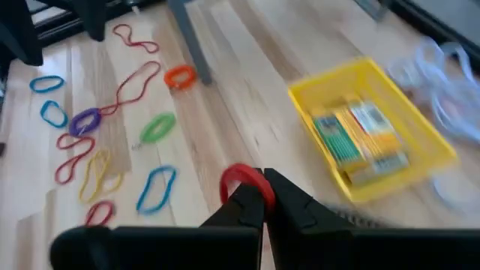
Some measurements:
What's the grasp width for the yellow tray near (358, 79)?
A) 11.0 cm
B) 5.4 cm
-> A) 11.0 cm
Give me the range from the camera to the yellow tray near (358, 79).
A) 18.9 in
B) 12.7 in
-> B) 12.7 in
